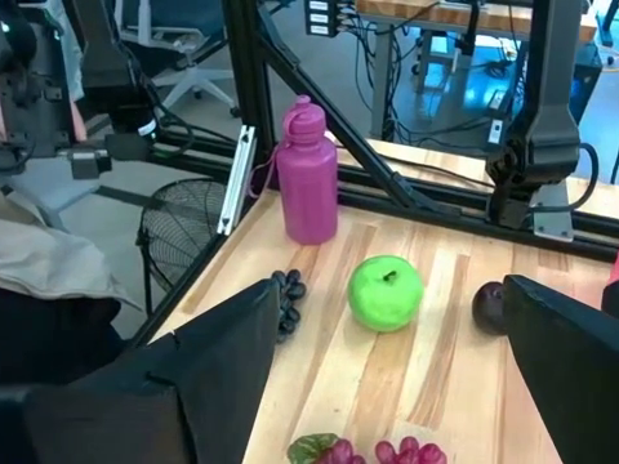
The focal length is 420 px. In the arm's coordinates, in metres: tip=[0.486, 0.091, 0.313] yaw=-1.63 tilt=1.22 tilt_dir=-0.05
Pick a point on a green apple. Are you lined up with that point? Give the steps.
Green apple: at (386, 281)
Where the gripper would land if it went straight down: below the image
Offset right in the image ~ 0.010 m
Offset up in the image ~ 0.223 m
Image right, in the arm's axes = (cos(yaw), sin(yaw)) = (cos(-1.63), sin(-1.63)) = (-0.059, -0.998)
Image up, in the arm's axes = (-sin(yaw), cos(yaw)) = (0.998, -0.059)
Move = offset right * image right + offset up * image up = 0.010 * (-0.059, -0.998) + 0.223 * (0.998, -0.059) = (0.222, -0.023) m
New position = tip + move = (0.486, 0.091) + (0.222, -0.023) = (0.708, 0.068) m
Distance to move = sqrt(0.222**2 + (-0.023)**2) = 0.223 m
Lined up (within 0.02 m)? 0.223 >= 0.02, so no
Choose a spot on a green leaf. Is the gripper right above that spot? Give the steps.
Green leaf: at (312, 445)
Where the gripper would land if it went straight down: below the image
Offset right in the image ~ -0.055 m
Offset up in the image ~ 0.073 m
Image right, in the arm's axes = (cos(yaw), sin(yaw)) = (cos(-1.63), sin(-1.63)) = (-0.059, -0.998)
Image up, in the arm's axes = (-sin(yaw), cos(yaw)) = (0.998, -0.059)
Move = offset right * image right + offset up * image up = -0.055 * (-0.059, -0.998) + 0.073 * (0.998, -0.059) = (0.076, 0.051) m
New position = tip + move = (0.486, 0.091) + (0.076, 0.051) = (0.562, 0.142) m
Distance to move = sqrt(0.076**2 + 0.051**2) = 0.092 m
Lined up (within 0.02 m)? 0.092 >= 0.02, so no
